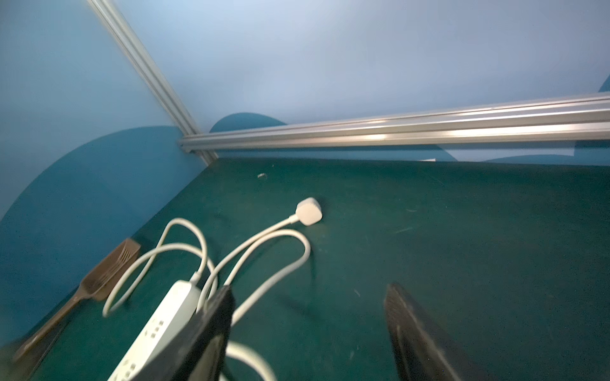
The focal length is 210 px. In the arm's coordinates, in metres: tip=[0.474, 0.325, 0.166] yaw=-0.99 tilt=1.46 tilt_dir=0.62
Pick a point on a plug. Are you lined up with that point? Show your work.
Plug: pixel (308, 212)
Going straight down, the gripper lands: below the picture
Offset right in the picture ≈ -0.040 m
Offset up in the picture ≈ 0.195 m
Picture right, in the arm's axes = (cos(yaw), sin(yaw)) = (cos(-0.99), sin(-0.99)) = (0.549, -0.836)
Picture up, in the arm's axes = (-sin(yaw), cos(yaw)) = (0.836, 0.549)
Move = offset right · picture right + offset up · picture up = -0.040 · (0.549, -0.836) + 0.195 · (0.836, 0.549) = (0.141, 0.140) m
New position = tip + move = (0.474, 0.325) + (0.141, 0.140) = (0.615, 0.465) m
Distance to move = √(0.141² + 0.140²) = 0.199 m
Lined up (within 0.02 m)? 0.199 ≥ 0.02, so no
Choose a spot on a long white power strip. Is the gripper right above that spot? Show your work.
Long white power strip: pixel (172, 314)
Going straight down, the gripper lands: below the picture
Offset right in the picture ≈ -0.229 m
Offset up in the picture ≈ 0.088 m
Picture right, in the arm's axes = (cos(yaw), sin(yaw)) = (cos(-0.99), sin(-0.99)) = (0.549, -0.836)
Picture up, in the arm's axes = (-sin(yaw), cos(yaw)) = (0.836, 0.549)
Move = offset right · picture right + offset up · picture up = -0.229 · (0.549, -0.836) + 0.088 · (0.836, 0.549) = (-0.052, 0.240) m
New position = tip + move = (0.474, 0.325) + (-0.052, 0.240) = (0.422, 0.565) m
Distance to move = √((-0.052)² + 0.240²) = 0.246 m
Lined up (within 0.02 m)? 0.246 ≥ 0.02, so no
